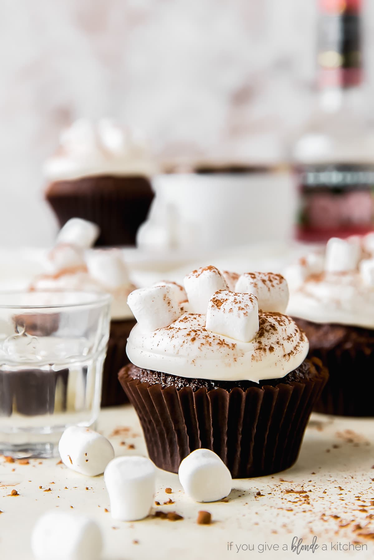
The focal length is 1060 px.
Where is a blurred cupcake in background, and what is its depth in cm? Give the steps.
Pixel: (93, 279)
Edges: (70, 220), (125, 401)
Apparent span = sqrt((125 - 70)^2 + (401 - 220)^2) = 189 px
True span ≈ 7.8 cm
Depth = focal length * true span / apparent span = 1060 * 7.8 / 189 = 43.7 cm
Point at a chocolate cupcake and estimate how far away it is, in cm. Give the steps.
Pixel: (221, 372)
Edges: (166, 285), (280, 470)
Apparent span = sqrt((280 - 166)^2 + (470 - 285)^2) = 217 px
True span ≈ 7.1 cm
Depth = focal length * true span / apparent span = 1060 * 7.1 / 217 = 34.7 cm
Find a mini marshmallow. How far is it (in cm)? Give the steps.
Pixel: (130, 487)
Edges: (129, 520), (131, 456)
Apparent span = sqrt((131 - 129)^2 + (520 - 456)^2) = 64 px
True span ≈ 1.9 cm
Depth = focal length * true span / apparent span = 1060 * 1.9 / 64 = 31.5 cm
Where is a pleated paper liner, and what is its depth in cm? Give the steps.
Pixel: (226, 422)
Edges: (141, 420), (305, 422)
Apparent span = sqrt((305 - 141)^2 + (422 - 420)^2) = 164 px
True span ≈ 5.4 cm
Depth = focal length * true span / apparent span = 1060 * 5.4 / 164 = 34.9 cm
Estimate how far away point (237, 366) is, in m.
0.338
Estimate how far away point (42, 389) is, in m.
0.370
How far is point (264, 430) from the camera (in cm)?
35.0
